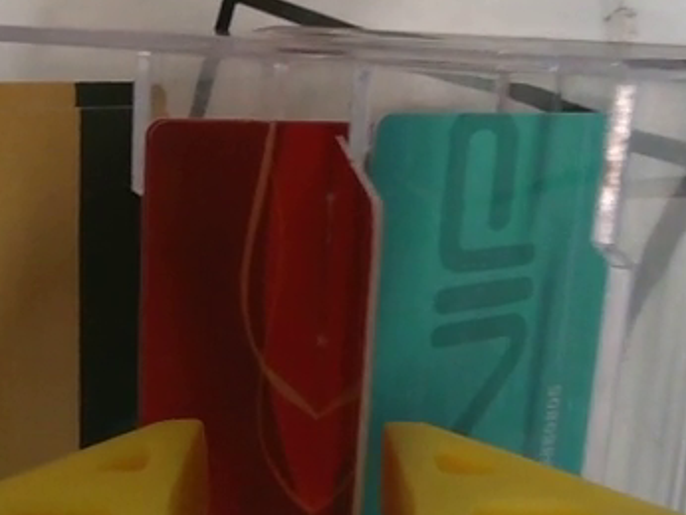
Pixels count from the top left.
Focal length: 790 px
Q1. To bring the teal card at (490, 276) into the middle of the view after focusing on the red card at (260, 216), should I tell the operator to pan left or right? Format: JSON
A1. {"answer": "right"}

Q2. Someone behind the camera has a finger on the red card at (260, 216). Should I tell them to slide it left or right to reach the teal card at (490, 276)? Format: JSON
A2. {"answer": "right"}

